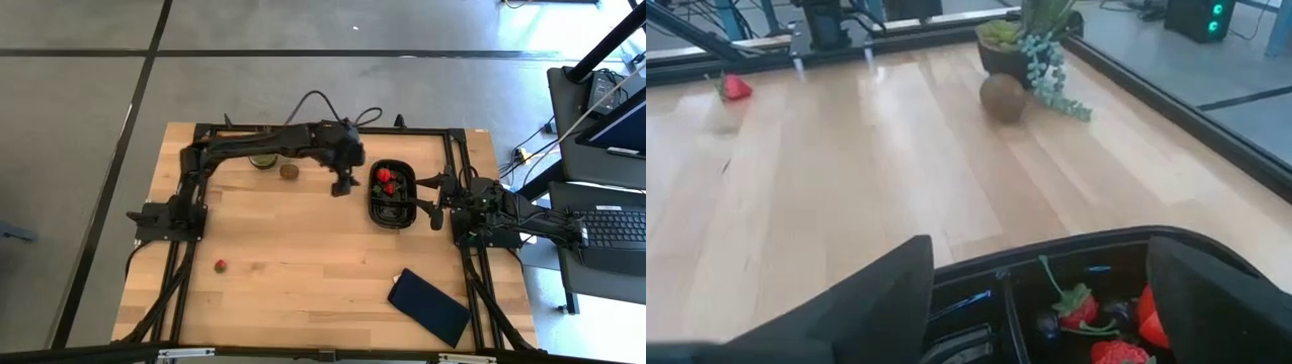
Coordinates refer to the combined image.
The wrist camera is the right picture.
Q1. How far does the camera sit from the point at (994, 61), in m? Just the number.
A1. 0.540

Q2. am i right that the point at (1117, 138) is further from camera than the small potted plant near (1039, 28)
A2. No.

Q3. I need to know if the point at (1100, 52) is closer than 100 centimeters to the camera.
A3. Yes.

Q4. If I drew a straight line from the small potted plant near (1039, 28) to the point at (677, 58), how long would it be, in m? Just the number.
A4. 0.560

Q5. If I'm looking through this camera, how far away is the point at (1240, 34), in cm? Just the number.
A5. 307.3

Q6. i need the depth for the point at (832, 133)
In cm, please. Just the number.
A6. 50.6

